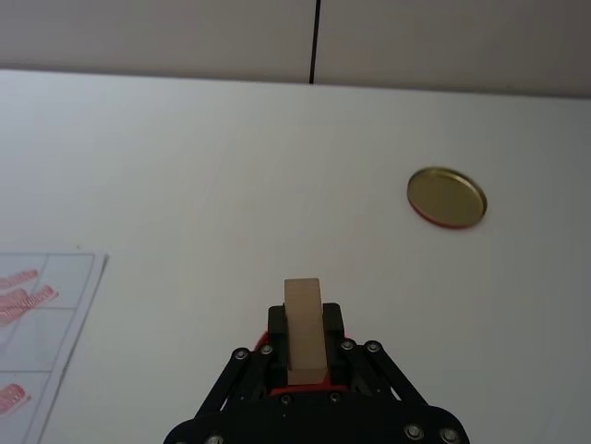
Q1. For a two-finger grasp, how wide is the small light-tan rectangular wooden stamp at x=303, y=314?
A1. Looks like 1.5 centimeters.

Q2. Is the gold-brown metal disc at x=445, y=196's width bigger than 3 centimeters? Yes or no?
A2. Yes

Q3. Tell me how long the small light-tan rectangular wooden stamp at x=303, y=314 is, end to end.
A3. That's around 4.6 centimeters.

